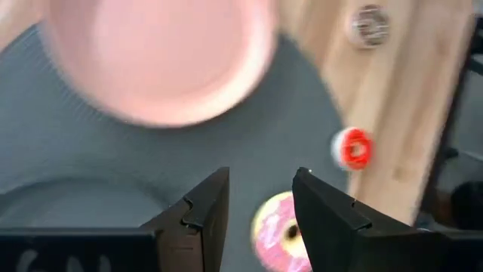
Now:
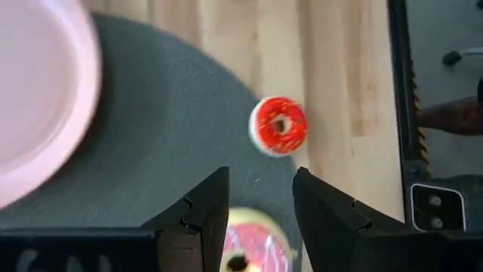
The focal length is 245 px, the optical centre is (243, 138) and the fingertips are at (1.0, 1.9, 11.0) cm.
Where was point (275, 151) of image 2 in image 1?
[348, 165]
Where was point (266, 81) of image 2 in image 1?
[354, 116]
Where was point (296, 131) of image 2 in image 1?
[364, 157]
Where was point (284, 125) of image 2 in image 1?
[355, 150]
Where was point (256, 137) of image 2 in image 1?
[340, 151]
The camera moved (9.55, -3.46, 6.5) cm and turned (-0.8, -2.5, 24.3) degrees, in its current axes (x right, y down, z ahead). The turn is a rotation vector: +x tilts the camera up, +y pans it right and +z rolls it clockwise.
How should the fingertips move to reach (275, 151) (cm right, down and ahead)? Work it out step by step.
In image 1: (348, 165)
Lens distortion: small
Corrected for the turn = (348, 165) rotated by (0.8, 2.5, -24.3) degrees = (362, 113)
Parallax in x = 362 − 275 = 87 px
Pixels from centre = 362 − 243 = 119 px
Depth = (focal length × move right − pixels from centre × move ahead) / parallax = (245 × 9.55 − 119 × 6.5) / 87 = (2339.75 − 773.5) / 87 = 1566.25 / 87 = 18.0 cm
Right of the camera = (x − centre x) × depth / focal length = (275 − 243) × 18.0 / 245 = 2.4 cm
Down from the camera = (y − centre y) × depth / focal length = (151 − 138) × 18.0 / 245 = 1.0 cm
From the fingertips = (right, down, depth) − fingertips = (2.4, 1.0, 18.0) − (1.0, 1.9, 11.0) = (1.4, -0.9, 7.0) cm
Between the fingers? no
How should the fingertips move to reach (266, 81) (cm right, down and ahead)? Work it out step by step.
In image 1: (354, 116)
Lens distortion: small
Corrected for the turn = (354, 116) rotated by (0.8, 2.5, -24.3) degrees = (347, 65)
Parallax in x = 347 − 266 = 81 px
Pixels from centre = 347 − 243 = 104 px
Depth = (focal length × move right − pixels from centre × move ahead) / parallax = (245 × 9.55 − 104 × 6.5) / 81 = (2339.75 − 676) / 81 = 1663.75 / 81 = 20.5 cm
Right of the camera = (x − centre x) × depth / focal length = (266 − 243) × 20.5 / 245 = 1.9 cm
Down from the camera = (y − centre y) × depth / focal length = (81 − 138) × 20.5 / 245 = -4.8 cm
From the fingertips = (right, down, depth) − fingertips = (1.9, -4.8, 20.5) − (1.0, 1.9, 11.0) = (0.9, -6.7, 9.5) cm
Between the fingers? no
